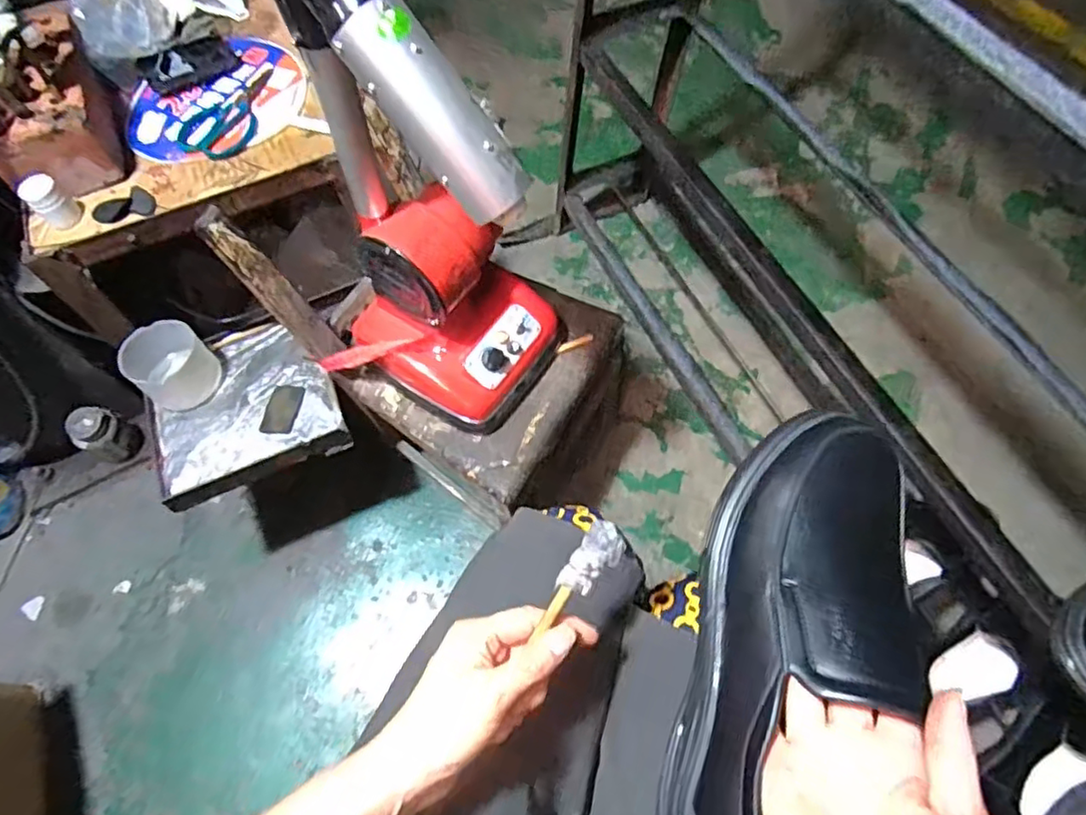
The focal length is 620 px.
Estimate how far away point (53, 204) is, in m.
0.641
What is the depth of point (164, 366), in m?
0.740
